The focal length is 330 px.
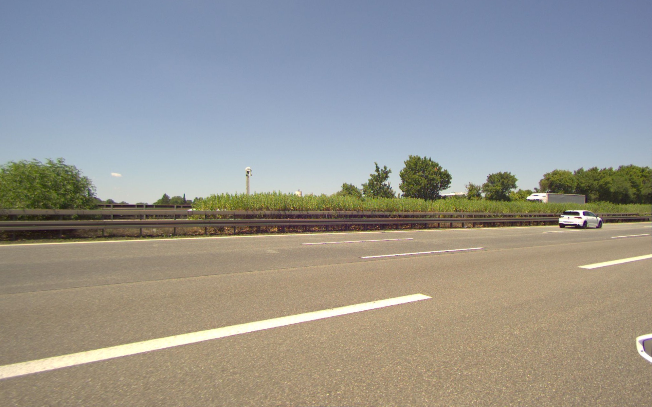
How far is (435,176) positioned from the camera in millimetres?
53580

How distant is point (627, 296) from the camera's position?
5.75 m

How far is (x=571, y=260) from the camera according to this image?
9.63m

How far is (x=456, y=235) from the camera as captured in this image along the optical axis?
54.0 ft

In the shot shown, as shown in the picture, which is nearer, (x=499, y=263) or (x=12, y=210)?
(x=499, y=263)

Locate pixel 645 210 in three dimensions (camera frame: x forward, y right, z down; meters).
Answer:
(44.25, 41.93, 0.53)

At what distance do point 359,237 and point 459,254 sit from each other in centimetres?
489

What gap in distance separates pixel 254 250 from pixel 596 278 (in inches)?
337

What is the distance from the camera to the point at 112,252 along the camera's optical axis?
30.8 feet

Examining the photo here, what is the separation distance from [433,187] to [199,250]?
164 feet

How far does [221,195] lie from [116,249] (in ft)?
23.5

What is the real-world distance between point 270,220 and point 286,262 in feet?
28.5

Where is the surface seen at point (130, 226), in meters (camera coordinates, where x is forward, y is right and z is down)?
(14.67, -8.66, 0.84)

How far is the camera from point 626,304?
532 centimetres

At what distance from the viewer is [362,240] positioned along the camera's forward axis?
43.8 ft

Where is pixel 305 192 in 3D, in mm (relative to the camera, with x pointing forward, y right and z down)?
(20310, -1393, -793)

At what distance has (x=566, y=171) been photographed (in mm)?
78361

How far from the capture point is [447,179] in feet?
185

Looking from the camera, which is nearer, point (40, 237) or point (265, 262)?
point (265, 262)

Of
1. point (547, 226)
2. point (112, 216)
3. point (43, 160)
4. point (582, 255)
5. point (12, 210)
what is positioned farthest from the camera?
point (547, 226)

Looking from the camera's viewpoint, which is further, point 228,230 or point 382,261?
point 228,230

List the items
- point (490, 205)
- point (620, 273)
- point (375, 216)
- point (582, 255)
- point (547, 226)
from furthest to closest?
point (490, 205), point (547, 226), point (375, 216), point (582, 255), point (620, 273)

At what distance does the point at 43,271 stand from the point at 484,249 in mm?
12285
